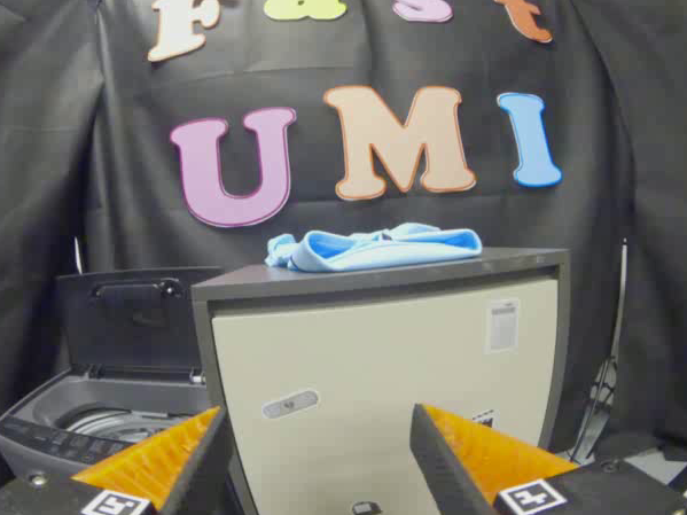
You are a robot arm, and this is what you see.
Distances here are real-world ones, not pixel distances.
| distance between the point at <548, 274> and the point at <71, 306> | 30.6 inches. |
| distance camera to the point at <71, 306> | 23.0 inches. |
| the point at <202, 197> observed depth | 32.1 inches. |
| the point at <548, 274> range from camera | 13.6 inches. |
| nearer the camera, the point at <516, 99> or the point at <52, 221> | The point at <52, 221>. |
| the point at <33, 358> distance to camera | 21.6 inches. |
